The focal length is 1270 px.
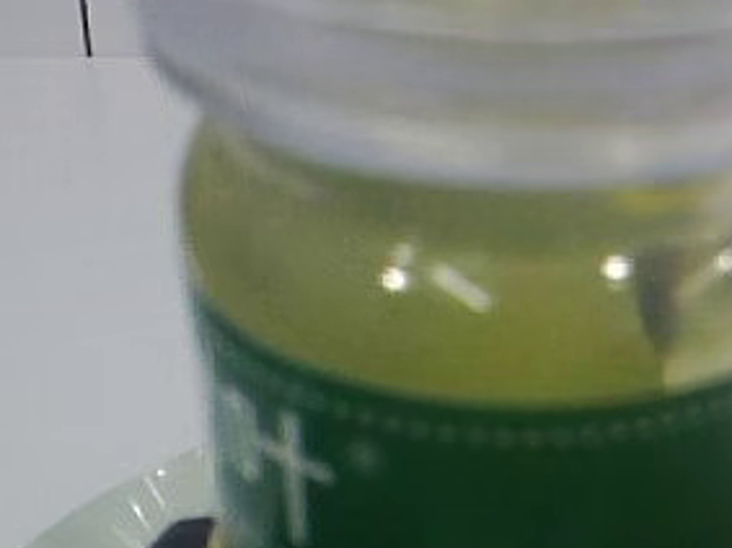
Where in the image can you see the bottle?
(516, 476)

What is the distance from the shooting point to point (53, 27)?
96.1 centimetres

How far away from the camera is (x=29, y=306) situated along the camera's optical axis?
62.8cm

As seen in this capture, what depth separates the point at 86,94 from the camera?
0.905m

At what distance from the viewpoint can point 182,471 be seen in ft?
1.325

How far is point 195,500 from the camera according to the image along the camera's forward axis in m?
0.400

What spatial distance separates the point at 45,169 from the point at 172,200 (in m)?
0.095

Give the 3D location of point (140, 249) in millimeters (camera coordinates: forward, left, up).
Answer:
(684, 117, 13)

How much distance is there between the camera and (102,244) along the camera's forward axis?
2.257ft

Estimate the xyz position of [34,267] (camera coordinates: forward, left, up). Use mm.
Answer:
(665, 166, 3)

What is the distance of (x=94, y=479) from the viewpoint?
499mm

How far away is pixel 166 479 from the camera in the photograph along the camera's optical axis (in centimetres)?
40.2
